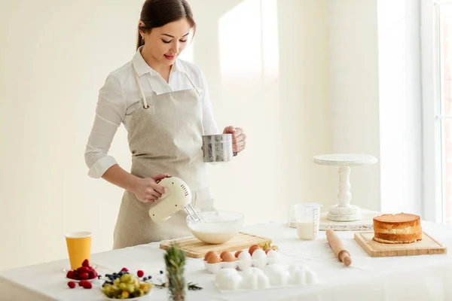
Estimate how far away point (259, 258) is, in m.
3.01
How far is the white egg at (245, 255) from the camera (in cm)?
302.2
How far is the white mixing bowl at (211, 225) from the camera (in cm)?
331.9
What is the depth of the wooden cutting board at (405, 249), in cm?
320.8
